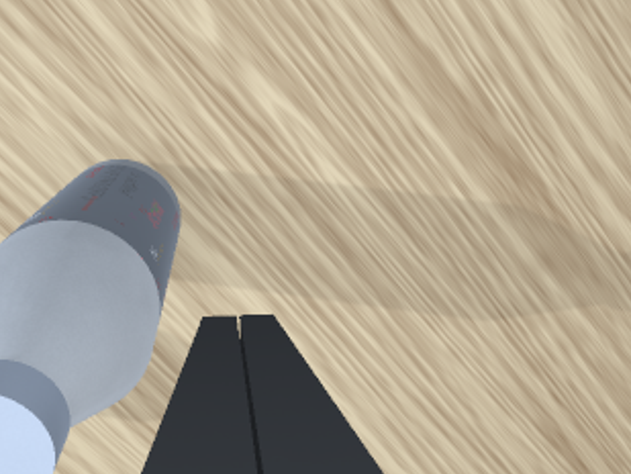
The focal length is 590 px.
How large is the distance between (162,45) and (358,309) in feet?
0.55

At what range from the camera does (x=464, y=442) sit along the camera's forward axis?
35.8cm

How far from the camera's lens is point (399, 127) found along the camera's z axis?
0.968 ft

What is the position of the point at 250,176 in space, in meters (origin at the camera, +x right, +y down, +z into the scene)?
(-0.033, -0.030, 0.290)

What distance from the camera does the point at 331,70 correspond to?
0.28 m

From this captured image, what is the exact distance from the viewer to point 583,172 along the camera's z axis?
31.7 centimetres

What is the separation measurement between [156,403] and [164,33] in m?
0.20

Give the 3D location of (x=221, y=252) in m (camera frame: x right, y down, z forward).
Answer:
(-0.049, 0.008, 0.300)

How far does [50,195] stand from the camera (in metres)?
0.28

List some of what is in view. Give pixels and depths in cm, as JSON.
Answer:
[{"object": "bottle", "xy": [50, 336], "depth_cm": 13.6}]

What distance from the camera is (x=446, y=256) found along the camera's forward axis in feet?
1.05

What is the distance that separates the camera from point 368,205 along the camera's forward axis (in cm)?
30.5

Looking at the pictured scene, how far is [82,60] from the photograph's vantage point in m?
0.26
